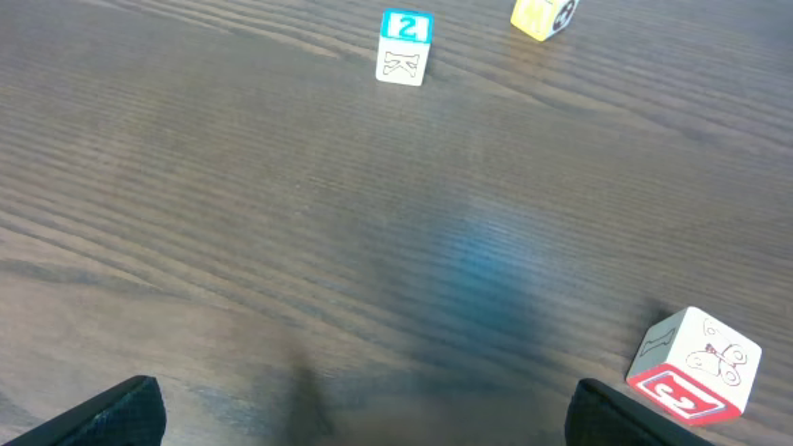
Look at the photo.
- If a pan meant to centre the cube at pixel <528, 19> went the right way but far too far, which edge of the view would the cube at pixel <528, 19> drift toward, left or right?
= left
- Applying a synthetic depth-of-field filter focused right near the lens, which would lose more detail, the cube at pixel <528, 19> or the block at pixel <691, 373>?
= the cube
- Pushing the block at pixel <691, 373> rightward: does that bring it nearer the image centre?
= no
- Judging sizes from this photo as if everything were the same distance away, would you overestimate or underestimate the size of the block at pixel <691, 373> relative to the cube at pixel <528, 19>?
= overestimate
